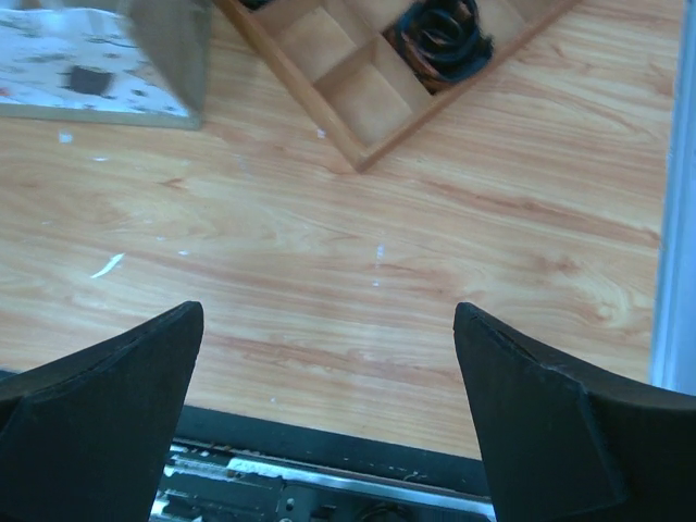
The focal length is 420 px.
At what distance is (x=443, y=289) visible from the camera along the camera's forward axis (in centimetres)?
42.1

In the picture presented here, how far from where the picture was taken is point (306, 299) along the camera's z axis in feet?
1.347

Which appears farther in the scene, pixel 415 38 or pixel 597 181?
pixel 597 181

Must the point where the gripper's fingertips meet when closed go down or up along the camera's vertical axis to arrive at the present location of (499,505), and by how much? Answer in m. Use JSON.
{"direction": "down", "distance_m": 0.044}

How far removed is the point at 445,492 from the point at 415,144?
0.345 m

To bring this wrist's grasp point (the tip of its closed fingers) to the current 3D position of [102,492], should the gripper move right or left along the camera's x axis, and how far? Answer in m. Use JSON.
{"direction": "left", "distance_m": 0.045}

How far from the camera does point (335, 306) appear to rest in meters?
0.412

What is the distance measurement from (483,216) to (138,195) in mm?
345

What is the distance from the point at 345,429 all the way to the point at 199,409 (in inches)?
5.45

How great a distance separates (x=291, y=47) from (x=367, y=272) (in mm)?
248

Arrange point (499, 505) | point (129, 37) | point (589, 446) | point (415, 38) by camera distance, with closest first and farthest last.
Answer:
point (589, 446) → point (499, 505) → point (129, 37) → point (415, 38)

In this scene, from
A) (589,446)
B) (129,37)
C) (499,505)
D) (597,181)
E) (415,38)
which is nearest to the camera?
(589,446)

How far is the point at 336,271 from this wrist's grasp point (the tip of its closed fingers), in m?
0.267

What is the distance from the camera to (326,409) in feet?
1.311

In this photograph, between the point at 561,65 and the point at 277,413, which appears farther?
the point at 561,65

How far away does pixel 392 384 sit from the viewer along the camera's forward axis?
1.334 ft

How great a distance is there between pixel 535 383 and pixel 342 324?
328mm

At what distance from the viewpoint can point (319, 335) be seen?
407 mm

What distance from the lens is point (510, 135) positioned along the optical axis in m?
0.447

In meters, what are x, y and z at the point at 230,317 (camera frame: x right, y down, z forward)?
(-0.110, 0.056, 0.404)

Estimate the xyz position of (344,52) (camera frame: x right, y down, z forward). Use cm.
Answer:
(-0.1, -21.7, 44.3)

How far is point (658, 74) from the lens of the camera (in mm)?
468

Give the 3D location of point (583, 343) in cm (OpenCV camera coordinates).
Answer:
(24.2, 8.6, 42.5)

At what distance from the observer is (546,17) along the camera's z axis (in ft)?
1.410

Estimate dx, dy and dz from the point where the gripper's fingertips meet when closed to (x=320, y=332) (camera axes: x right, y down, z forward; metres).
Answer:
(-0.017, 0.052, 0.259)

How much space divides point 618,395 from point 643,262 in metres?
0.459

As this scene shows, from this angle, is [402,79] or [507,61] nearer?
[402,79]
